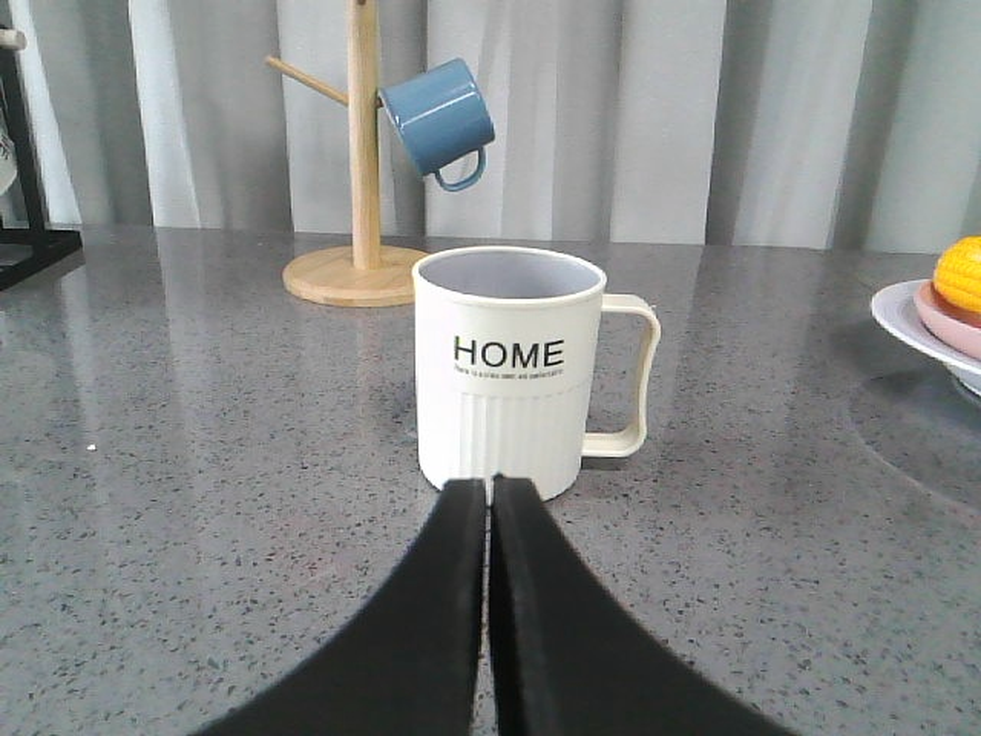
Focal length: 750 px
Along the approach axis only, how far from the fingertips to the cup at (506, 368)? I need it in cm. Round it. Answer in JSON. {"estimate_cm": 18}
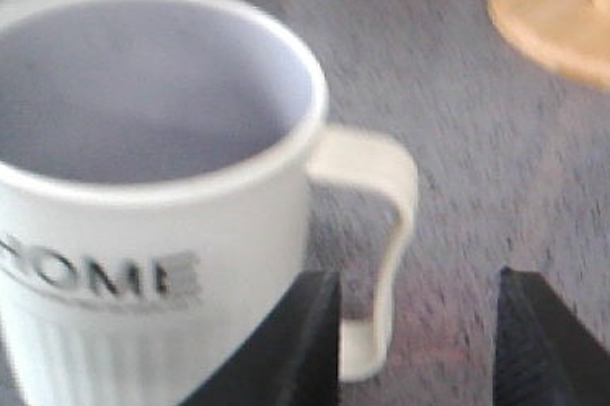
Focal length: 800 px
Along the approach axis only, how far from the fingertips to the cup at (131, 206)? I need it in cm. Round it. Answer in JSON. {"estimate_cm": 4}
